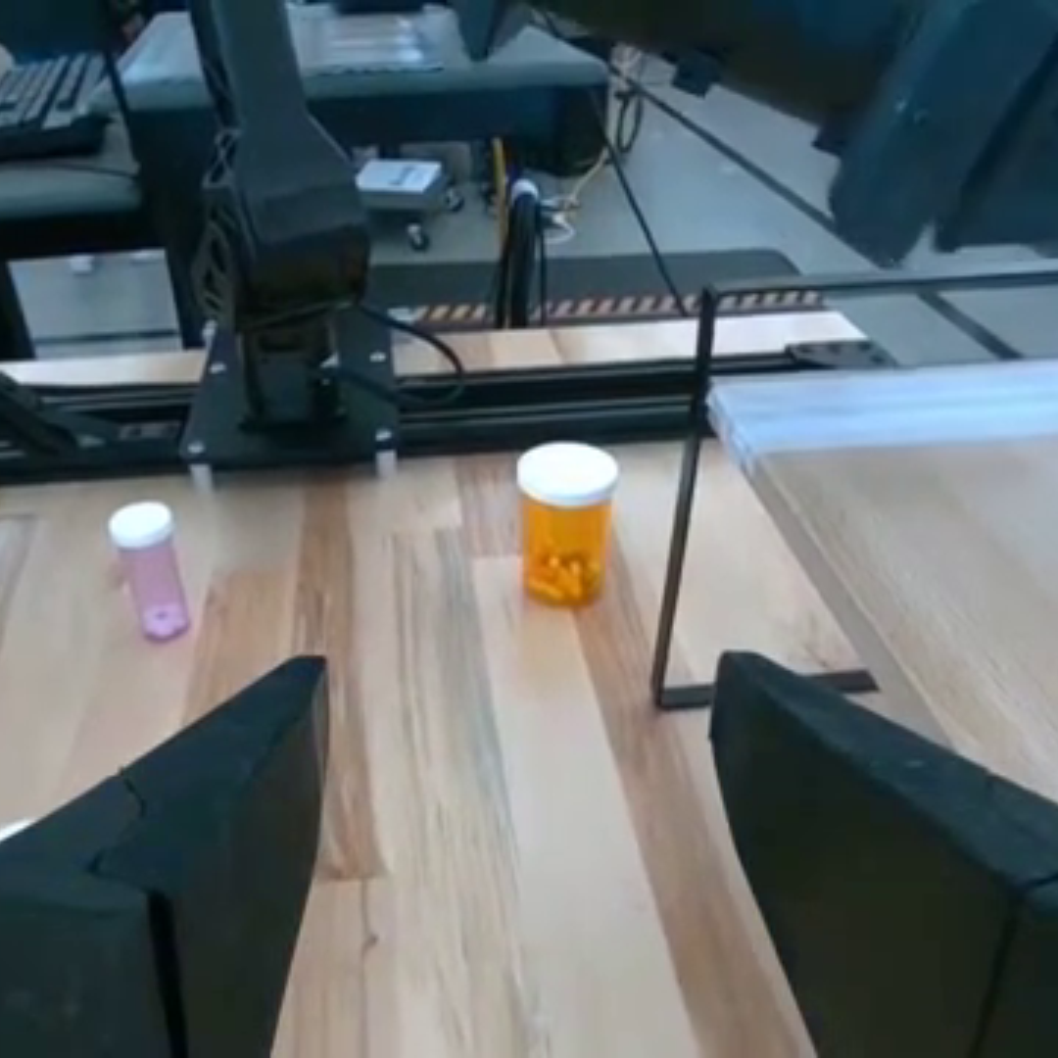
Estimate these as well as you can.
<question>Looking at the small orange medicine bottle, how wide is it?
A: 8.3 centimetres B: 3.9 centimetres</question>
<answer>B</answer>
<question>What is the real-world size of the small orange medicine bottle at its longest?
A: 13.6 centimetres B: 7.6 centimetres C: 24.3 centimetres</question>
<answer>B</answer>
